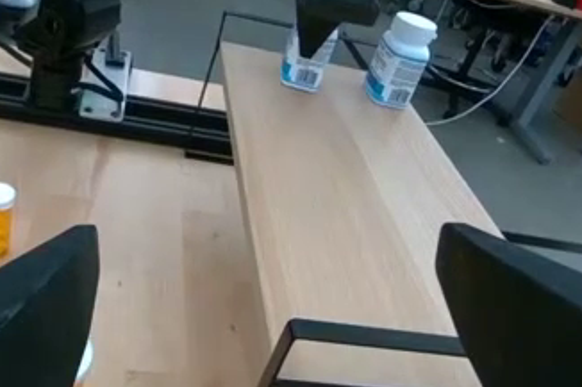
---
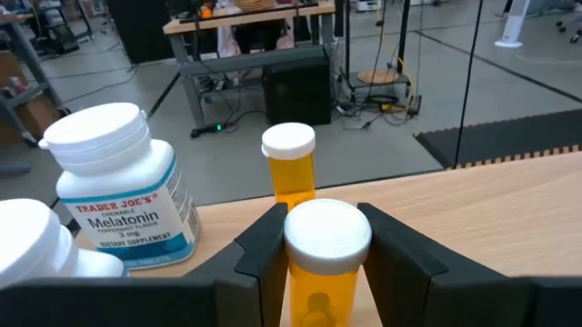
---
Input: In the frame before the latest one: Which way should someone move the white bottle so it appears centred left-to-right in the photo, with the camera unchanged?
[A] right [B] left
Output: B
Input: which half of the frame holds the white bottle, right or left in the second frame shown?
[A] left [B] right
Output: A
